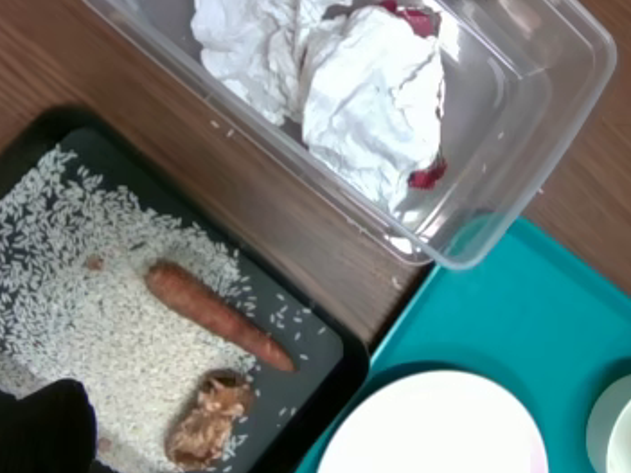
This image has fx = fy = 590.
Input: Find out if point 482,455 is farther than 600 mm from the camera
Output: No.
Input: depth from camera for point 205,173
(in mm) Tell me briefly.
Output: Close to 420 mm.
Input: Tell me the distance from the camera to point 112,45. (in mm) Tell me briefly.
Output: Around 405 mm.
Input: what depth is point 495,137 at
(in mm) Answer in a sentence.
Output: The depth is 447 mm.
